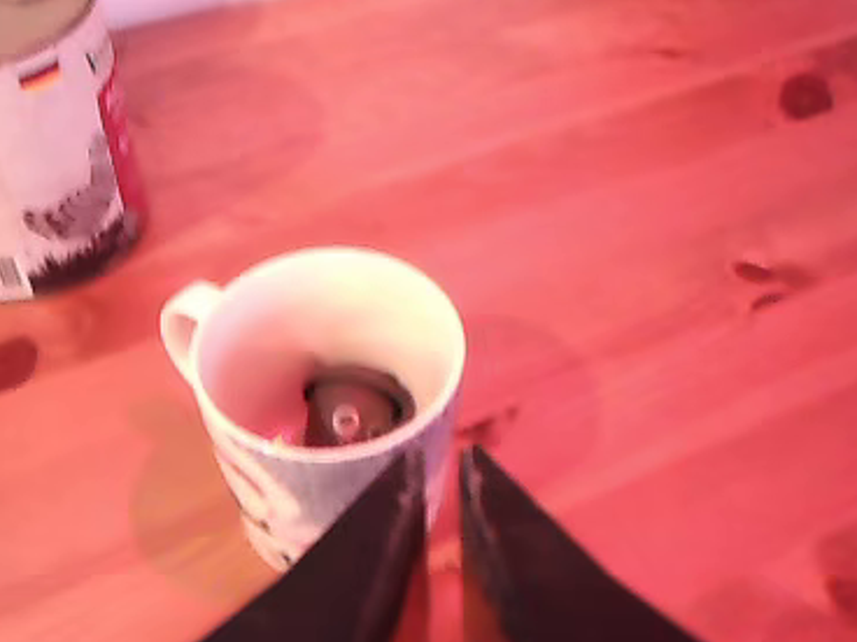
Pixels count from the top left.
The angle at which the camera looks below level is 47 deg.
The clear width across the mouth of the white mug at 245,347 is 7.7 cm.
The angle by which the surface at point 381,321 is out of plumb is 13 deg.
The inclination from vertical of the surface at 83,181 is 1 deg.
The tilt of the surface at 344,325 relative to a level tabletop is 82 deg.
